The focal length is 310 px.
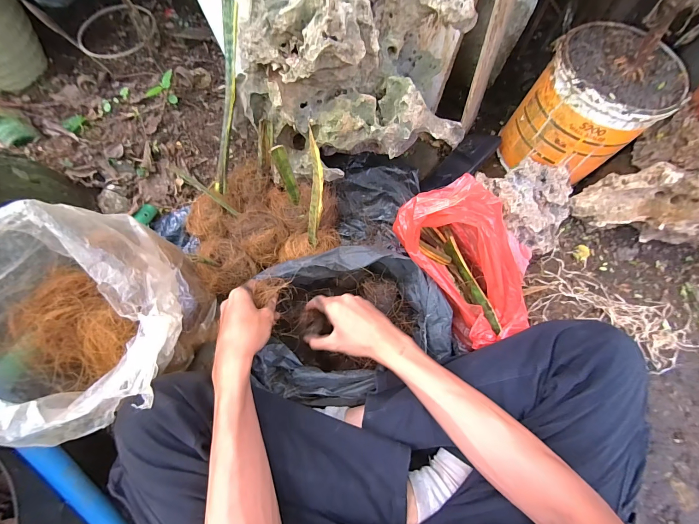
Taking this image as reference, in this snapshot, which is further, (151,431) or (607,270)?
(607,270)

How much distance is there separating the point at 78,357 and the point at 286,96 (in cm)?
44.6

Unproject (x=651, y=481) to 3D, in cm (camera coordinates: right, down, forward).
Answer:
(48.7, 35.3, 50.3)

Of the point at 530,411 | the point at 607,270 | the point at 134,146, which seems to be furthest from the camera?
the point at 134,146

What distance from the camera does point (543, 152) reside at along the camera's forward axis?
0.518 m

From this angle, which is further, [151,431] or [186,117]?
[186,117]

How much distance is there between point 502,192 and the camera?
0.515m

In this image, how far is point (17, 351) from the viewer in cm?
36.8

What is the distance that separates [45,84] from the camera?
684 mm

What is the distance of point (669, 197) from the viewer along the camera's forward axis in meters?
0.495

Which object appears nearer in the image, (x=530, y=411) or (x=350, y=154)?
(x=530, y=411)

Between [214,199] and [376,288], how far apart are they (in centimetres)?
30.9

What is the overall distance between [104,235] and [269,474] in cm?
31.2

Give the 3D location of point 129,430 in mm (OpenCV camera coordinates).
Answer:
(-240, 184, 341)

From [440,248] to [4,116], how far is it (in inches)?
34.60

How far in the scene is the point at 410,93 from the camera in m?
0.461

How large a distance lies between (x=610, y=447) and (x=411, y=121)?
1.539ft

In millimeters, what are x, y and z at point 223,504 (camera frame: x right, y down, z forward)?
(-125, 241, 311)

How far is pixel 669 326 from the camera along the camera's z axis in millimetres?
548

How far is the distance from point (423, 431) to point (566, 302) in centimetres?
36.6

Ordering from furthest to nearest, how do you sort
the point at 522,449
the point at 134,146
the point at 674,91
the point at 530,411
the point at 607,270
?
1. the point at 134,146
2. the point at 607,270
3. the point at 674,91
4. the point at 530,411
5. the point at 522,449

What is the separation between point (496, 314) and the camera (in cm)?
50.5

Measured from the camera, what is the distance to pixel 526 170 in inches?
20.31
